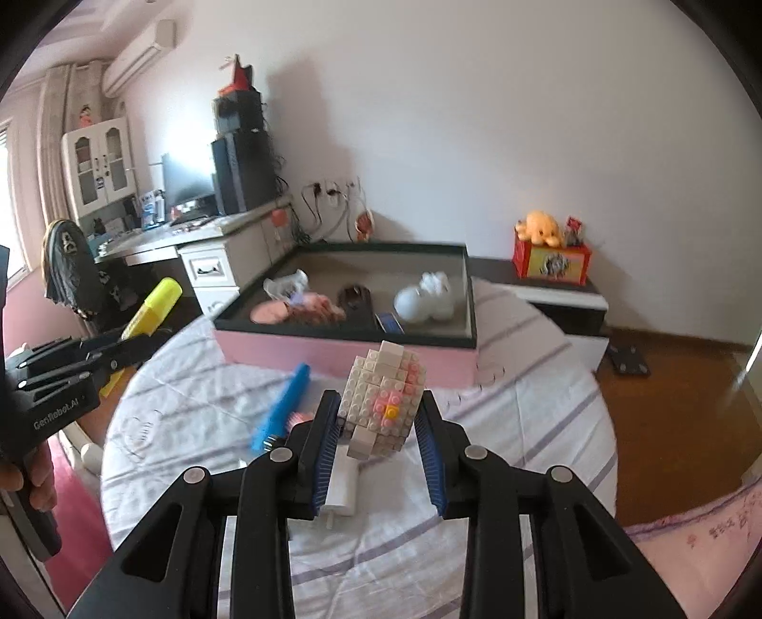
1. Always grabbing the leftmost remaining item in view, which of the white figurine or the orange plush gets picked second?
The orange plush
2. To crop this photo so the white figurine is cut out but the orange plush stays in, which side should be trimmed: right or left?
Left
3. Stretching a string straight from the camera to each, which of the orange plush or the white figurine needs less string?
The white figurine
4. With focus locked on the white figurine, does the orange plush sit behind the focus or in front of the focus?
Behind the focus
